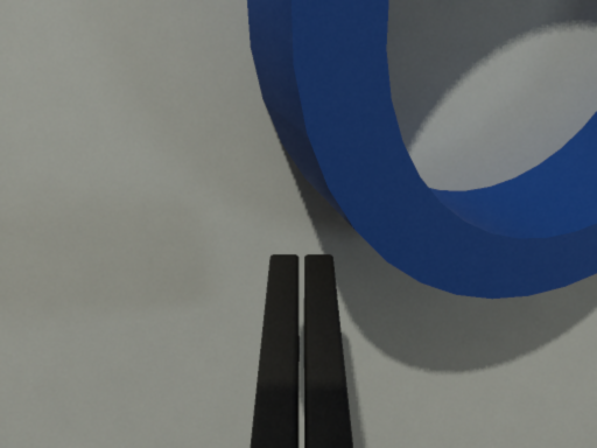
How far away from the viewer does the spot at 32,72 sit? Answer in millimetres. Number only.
69
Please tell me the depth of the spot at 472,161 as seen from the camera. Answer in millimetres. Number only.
102
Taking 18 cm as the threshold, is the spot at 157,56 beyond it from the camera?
Nope.
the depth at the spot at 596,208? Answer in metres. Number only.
0.090
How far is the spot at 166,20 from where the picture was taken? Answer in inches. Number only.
2.8
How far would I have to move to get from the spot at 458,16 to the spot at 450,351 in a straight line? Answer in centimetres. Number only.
8.5
